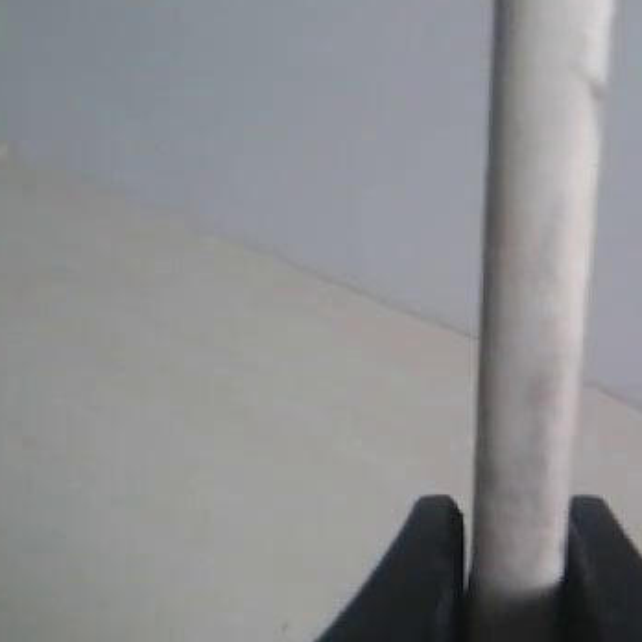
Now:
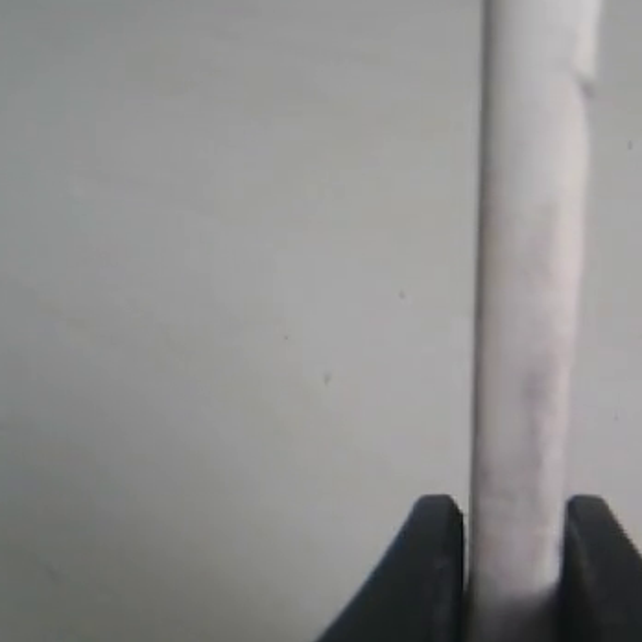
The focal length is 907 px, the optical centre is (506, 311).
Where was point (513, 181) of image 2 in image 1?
moved
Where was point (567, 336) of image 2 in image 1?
moved
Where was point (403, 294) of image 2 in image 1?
[292, 613]
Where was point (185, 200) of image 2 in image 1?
[114, 478]
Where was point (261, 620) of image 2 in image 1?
out of view
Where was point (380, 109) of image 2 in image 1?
[299, 425]
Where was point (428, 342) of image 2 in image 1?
out of view
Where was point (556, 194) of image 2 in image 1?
moved
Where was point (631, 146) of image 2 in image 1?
hidden
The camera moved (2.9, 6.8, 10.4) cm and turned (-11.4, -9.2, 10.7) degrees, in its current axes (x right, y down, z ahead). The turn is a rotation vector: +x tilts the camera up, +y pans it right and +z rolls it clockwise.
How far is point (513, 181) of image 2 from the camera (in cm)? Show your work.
Same point in image 1: it moved, so can't triangulate
Depth by eye ≈ 8.2 cm
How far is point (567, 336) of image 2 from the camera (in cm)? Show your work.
Same point in image 1: it moved, so can't triangulate
Depth by eye ≈ 8.8 cm
